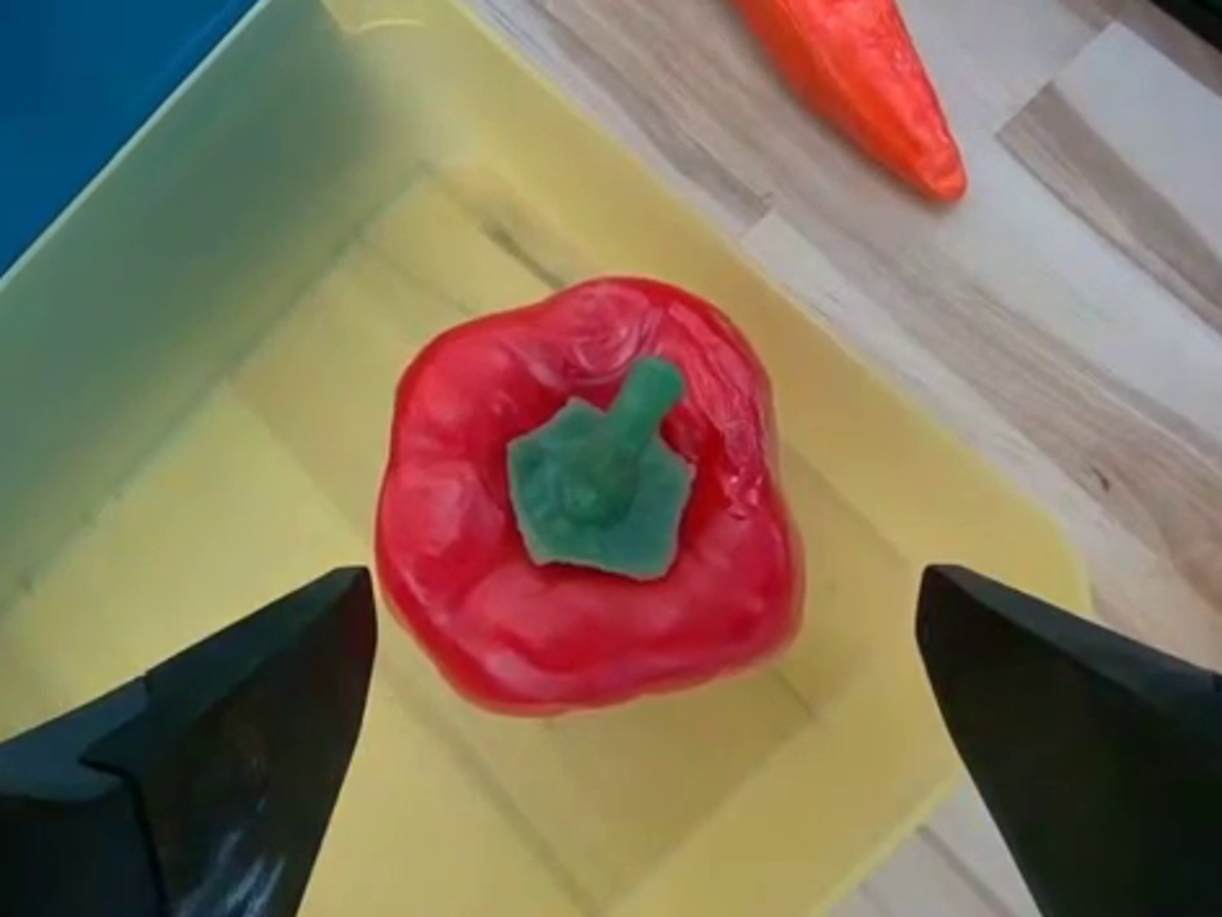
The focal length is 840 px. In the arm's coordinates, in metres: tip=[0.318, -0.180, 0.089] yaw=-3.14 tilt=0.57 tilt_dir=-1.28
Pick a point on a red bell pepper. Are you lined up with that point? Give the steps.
Red bell pepper: at (594, 498)
Spot straight below the gripper: (654, 607)
Error right in the image: about -0.008 m
Error up in the image: about 0.016 m
Image right, in the arm's axes = (cos(yaw), sin(yaw)) = (cos(-3.14), sin(-3.14)) = (-1.000, -0.002)
Image up, in the arm's axes = (-sin(yaw), cos(yaw)) = (0.002, -1.000)
Move = error right * image right + error up * image up = -0.008 * (-1.000, -0.002) + 0.016 * (0.002, -1.000) = (0.008, -0.016) m
Target = tip + move = (0.318, -0.180) + (0.008, -0.016) = (0.326, -0.196) m
Distance to move = sqrt(0.008^2 + (-0.016)^2) = 0.018 m
Lined up (within 0.02 m)? 0.018 < 0.02, so yes
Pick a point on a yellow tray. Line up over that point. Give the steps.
Yellow tray: at (146, 615)
Spot straight below the gripper: (654, 607)
Error right in the image: about -0.141 m
Error up in the image: about -0.002 m
Image right, in the arm's axes = (cos(yaw), sin(yaw)) = (cos(-3.14), sin(-3.14)) = (-1.000, -0.002)
Image up, in the arm's axes = (-sin(yaw), cos(yaw)) = (0.002, -1.000)
Move = error right * image right + error up * image up = -0.141 * (-1.000, -0.002) + (-0.002) * (0.002, -1.000) = (0.141, 0.002) m
Target = tip + move = (0.318, -0.180) + (0.141, 0.002) = (0.459, -0.178) m
Distance to move = sqrt(0.141^2 + 0.002^2) = 0.141 m
Lined up to begin with (within 0.02 m)? 0.141 >= 0.02, so no
